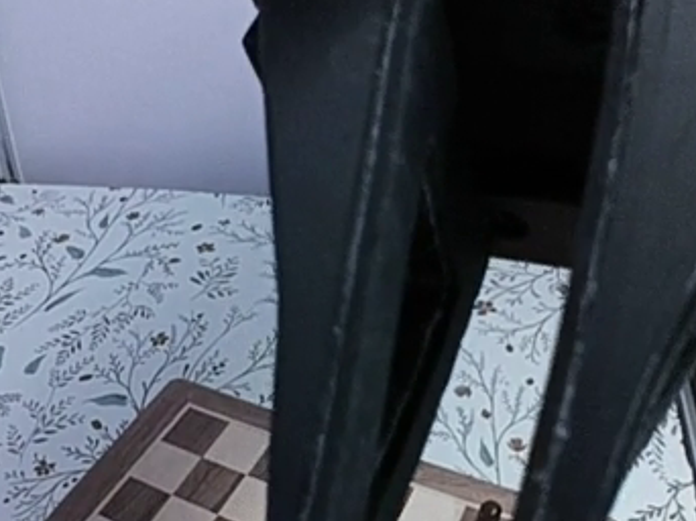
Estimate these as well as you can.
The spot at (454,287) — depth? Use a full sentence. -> From the viewpoint of this photo, the spot at (454,287) is 103 millimeters away.
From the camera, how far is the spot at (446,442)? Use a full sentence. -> The range from the camera to the spot at (446,442) is 415 millimeters.
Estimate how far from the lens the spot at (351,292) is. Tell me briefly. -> The depth of the spot at (351,292) is 69 millimeters.
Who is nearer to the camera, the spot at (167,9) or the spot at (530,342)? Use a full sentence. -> Of the spot at (530,342) and the spot at (167,9), the one nearer the lens is the spot at (530,342).
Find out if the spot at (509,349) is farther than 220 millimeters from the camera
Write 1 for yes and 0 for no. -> 1
